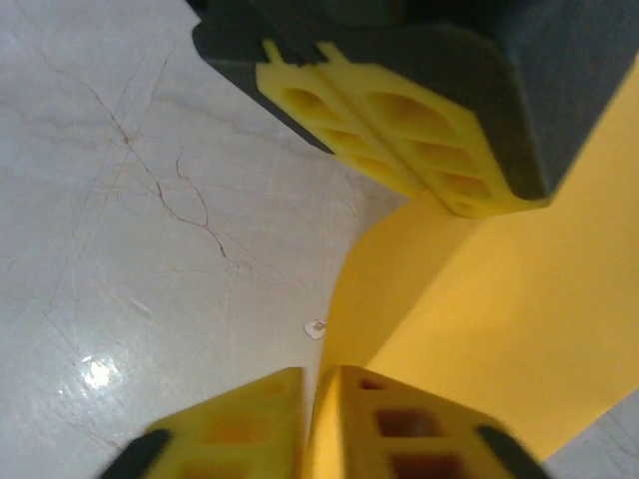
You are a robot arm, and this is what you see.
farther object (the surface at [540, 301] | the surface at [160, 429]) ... The surface at [540, 301]
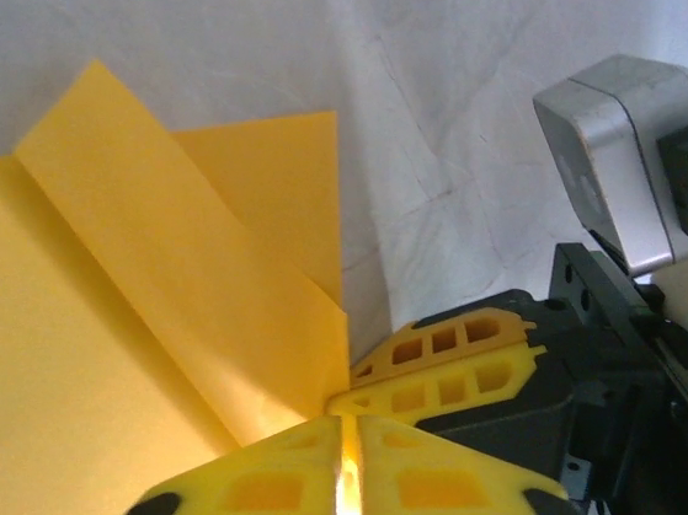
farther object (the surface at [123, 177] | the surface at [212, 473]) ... The surface at [123, 177]
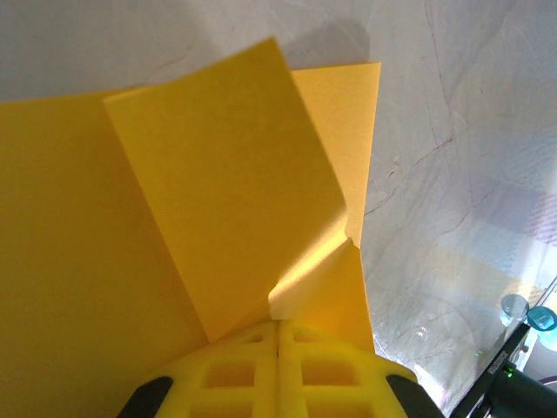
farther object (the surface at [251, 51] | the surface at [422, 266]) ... The surface at [422, 266]
